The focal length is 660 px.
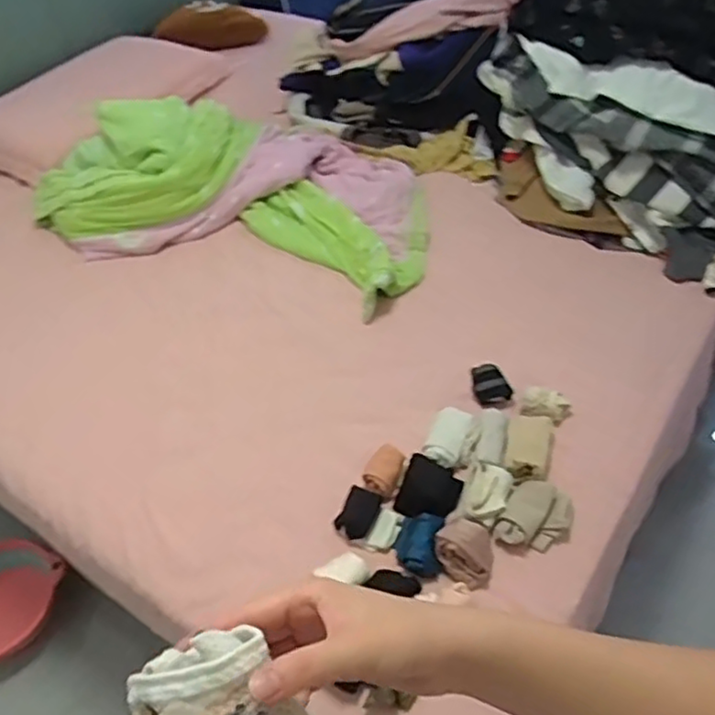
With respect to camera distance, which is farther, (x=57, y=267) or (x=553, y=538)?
(x=57, y=267)

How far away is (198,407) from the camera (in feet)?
3.66

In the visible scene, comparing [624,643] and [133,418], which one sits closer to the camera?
[624,643]

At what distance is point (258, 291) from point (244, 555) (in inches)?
21.70

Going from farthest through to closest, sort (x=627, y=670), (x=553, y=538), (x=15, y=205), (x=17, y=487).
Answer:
1. (x=15, y=205)
2. (x=17, y=487)
3. (x=553, y=538)
4. (x=627, y=670)

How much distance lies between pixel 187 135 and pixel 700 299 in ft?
3.71

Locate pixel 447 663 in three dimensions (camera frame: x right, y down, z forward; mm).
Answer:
(45, 153, 333)

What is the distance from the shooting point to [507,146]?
1.50 m

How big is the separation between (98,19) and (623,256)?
1.79m

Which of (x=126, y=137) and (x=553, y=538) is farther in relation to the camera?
(x=126, y=137)

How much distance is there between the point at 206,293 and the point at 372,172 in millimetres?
544

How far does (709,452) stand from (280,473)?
1265 millimetres

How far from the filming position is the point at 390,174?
62.45 inches

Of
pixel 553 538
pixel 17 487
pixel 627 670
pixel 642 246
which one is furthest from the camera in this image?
pixel 642 246

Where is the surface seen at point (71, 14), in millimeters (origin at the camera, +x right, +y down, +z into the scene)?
(-865, -1040, 2009)

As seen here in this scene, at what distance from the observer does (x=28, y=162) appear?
175.5 centimetres

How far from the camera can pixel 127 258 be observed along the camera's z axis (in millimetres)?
1475

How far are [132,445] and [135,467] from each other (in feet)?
0.14

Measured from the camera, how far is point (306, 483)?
3.375ft

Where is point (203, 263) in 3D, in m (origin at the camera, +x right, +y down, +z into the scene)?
(-0.324, -0.197, 1.393)

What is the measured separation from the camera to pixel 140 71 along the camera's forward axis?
1.92 m

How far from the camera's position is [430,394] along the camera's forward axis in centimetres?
115.0

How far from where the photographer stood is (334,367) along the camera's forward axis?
118.7 cm
